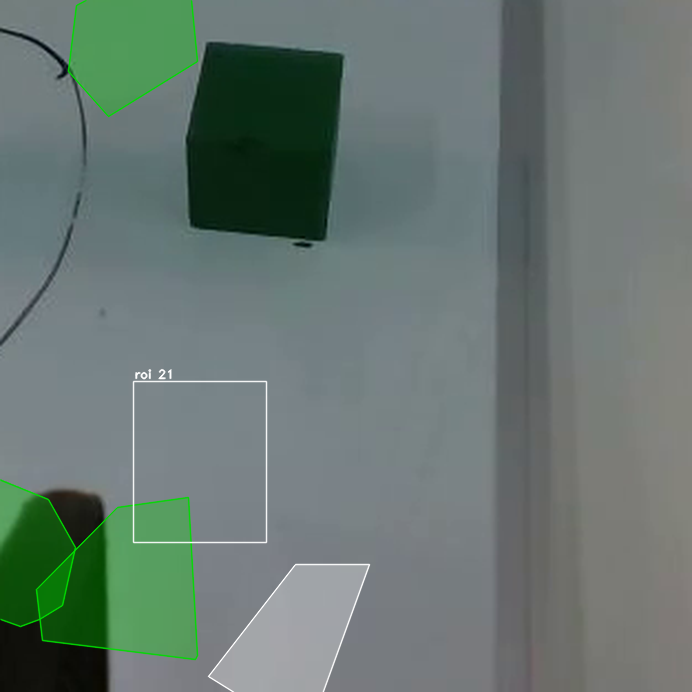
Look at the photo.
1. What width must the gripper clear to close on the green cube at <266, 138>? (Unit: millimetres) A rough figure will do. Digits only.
49
